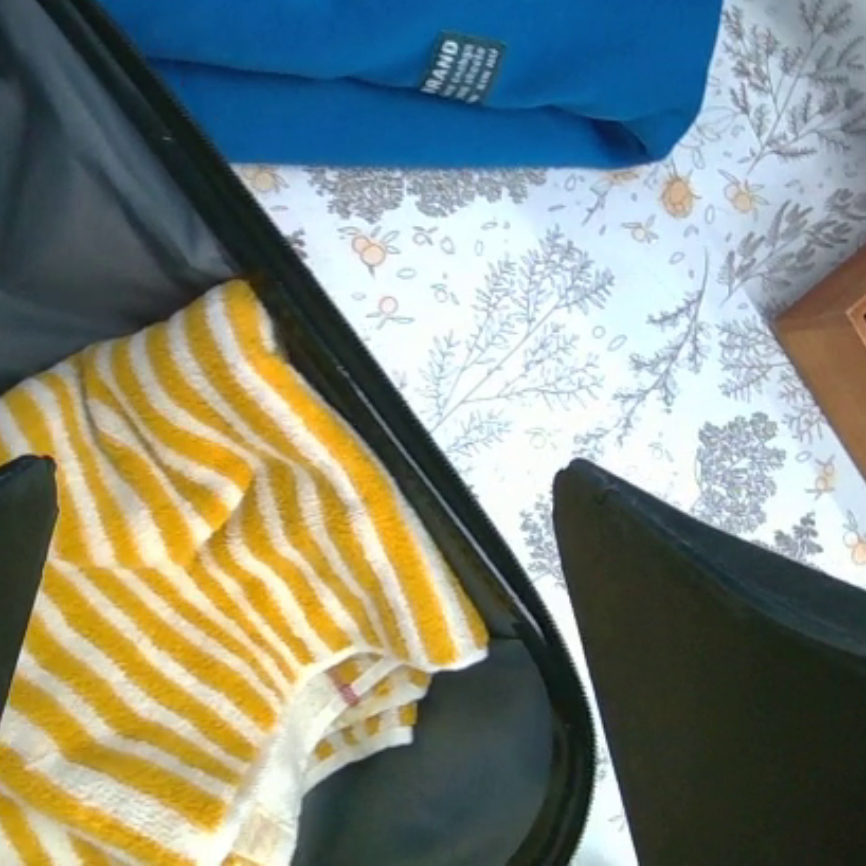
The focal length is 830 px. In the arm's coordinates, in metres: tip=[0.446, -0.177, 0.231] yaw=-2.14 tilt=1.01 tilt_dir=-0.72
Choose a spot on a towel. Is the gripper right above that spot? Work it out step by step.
Towel: pixel (253, 610)
Spot straight below the gripper: (214, 470)
Offset right in the image ≈ 0.018 m
Offset up in the image ≈ -0.052 m
Image right, in the arm's axes = (cos(yaw), sin(yaw)) = (cos(-2.14), sin(-2.14)) = (-0.539, -0.842)
Image up, in the arm's axes = (-sin(yaw), cos(yaw)) = (0.842, -0.539)
Move = offset right × image right + offset up × image up = 0.018 × (-0.539, -0.842) + (-0.052) × (0.842, -0.539) = (-0.053, 0.013) m
New position = tip + move = (0.446, -0.177) + (-0.053, 0.013) = (0.393, -0.164) m
Length of the move = √((-0.053)² + 0.013²) = 0.055 m
Lined up (within 0.02 m)? 0.055 ≥ 0.02, so no
